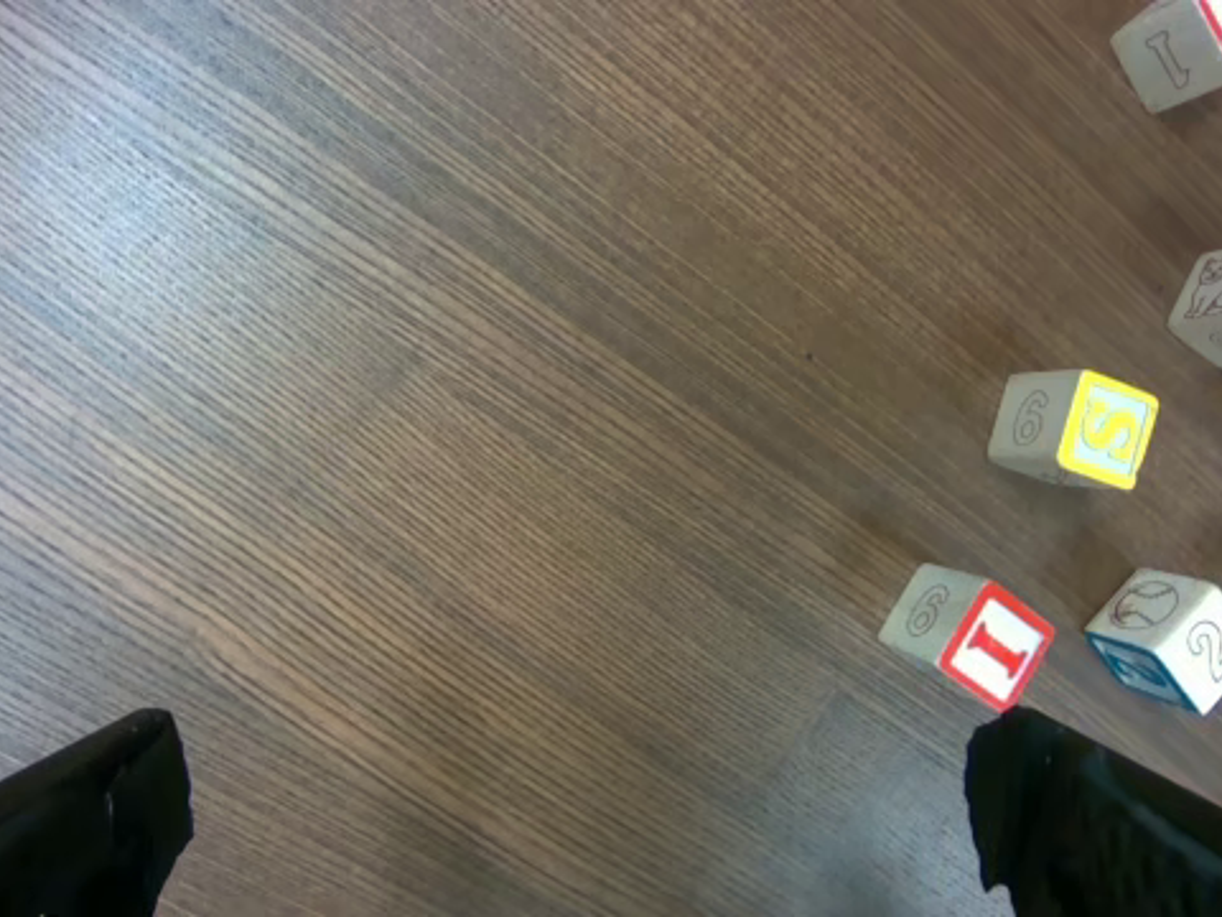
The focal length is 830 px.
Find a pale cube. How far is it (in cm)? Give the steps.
Pixel: (1169, 638)
Edges: (1131, 687), (1217, 590)
Apparent size = sqrt((1217 - 1131)^2 + (687 - 590)^2) = 130 px
Actual size ≈ 4.1 cm
Distance = focal length * actual size / apparent size = 830 * 4.1 / 130 = 26.2 cm
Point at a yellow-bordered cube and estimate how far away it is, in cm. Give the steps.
Pixel: (1113, 408)
Edges: (1091, 476), (1123, 382)
Apparent size = sqrt((1123 - 1091)^2 + (476 - 382)^2) = 99 px
Actual size ≈ 3.0 cm
Distance = focal length * actual size / apparent size = 830 * 3.0 / 99 = 25.2 cm
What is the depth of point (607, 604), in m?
0.242
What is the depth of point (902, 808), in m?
0.266
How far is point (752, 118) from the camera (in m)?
0.246
